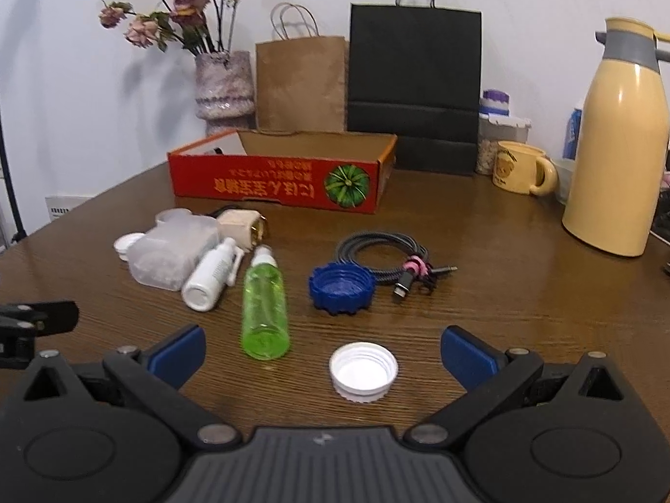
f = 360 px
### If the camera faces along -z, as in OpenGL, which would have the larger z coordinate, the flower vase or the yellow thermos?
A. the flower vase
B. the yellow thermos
B.

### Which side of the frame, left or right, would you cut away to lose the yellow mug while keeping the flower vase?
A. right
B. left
A.

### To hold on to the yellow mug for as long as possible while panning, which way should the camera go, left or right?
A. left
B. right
B.

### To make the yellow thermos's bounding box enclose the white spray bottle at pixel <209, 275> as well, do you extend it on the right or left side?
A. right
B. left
B.

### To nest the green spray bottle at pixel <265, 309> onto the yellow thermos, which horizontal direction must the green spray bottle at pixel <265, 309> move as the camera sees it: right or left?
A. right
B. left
A.

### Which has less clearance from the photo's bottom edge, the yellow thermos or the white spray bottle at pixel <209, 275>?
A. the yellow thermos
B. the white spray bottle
B.

